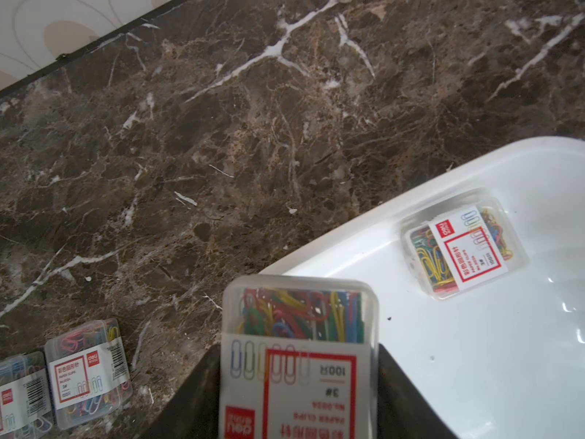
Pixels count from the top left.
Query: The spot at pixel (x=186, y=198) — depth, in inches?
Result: I'd say 9.2 inches.
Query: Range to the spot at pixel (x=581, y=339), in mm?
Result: 177 millimeters, roughly.
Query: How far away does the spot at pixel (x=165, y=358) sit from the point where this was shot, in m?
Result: Maybe 0.219 meters.
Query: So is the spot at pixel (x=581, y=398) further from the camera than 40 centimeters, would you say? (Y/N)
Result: N
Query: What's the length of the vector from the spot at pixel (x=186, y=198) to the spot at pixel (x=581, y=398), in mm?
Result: They're about 341 millimeters apart.
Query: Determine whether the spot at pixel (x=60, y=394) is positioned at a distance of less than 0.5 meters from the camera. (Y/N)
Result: Y
